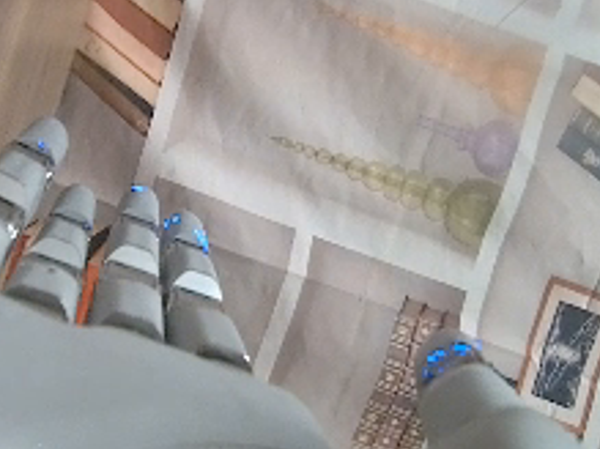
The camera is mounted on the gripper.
[request] Which one's nearer, the point at column 12, row 94 or the point at column 204, row 184?
[reply] the point at column 12, row 94
[request] For this image, determine the depth of the point at column 206, row 214. Roughly is fine. Spell it out.
[reply] fifty-two centimetres
[request] Could you estimate how far the point at column 294, row 387 is from the camera? Roughly is fine. Spell it out.
[reply] fifty-six centimetres
